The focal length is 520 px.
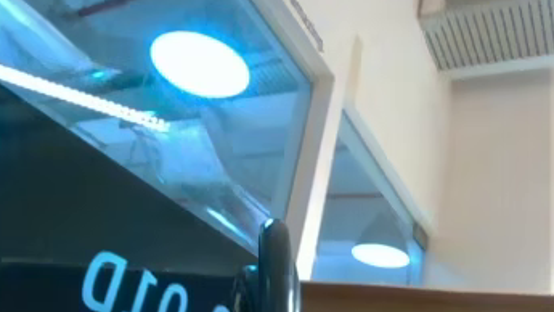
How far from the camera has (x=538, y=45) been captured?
2.135m

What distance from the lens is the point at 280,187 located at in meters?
1.164

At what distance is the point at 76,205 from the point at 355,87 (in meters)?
0.909

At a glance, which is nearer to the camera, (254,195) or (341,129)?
(254,195)

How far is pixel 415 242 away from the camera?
208.4 cm

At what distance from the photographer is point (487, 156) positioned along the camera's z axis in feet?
7.402

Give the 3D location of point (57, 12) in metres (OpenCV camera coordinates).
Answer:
(-0.294, -0.191, 0.714)

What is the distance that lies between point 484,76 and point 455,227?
76.1 cm

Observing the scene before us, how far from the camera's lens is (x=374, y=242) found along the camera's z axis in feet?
6.070

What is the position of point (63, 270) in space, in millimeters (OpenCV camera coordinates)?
(-282, 152, 682)

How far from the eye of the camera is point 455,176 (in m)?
2.270

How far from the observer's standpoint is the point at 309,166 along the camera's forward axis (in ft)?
3.907

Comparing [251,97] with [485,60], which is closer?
[251,97]

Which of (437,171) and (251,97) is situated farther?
(437,171)

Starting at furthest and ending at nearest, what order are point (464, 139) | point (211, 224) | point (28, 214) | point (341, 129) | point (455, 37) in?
point (464, 139) > point (455, 37) > point (341, 129) > point (211, 224) > point (28, 214)

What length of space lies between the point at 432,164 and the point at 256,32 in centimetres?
126.1

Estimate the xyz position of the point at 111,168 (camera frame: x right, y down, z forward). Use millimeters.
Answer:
(-241, 18, 766)

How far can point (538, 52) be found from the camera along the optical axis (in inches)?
85.46

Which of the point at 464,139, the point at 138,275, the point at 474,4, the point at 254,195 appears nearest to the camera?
the point at 138,275

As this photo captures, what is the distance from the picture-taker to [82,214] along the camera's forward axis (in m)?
0.714

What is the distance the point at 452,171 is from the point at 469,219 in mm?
243

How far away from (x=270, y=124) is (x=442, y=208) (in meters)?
1.330

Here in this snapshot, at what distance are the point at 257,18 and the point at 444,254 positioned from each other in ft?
4.689
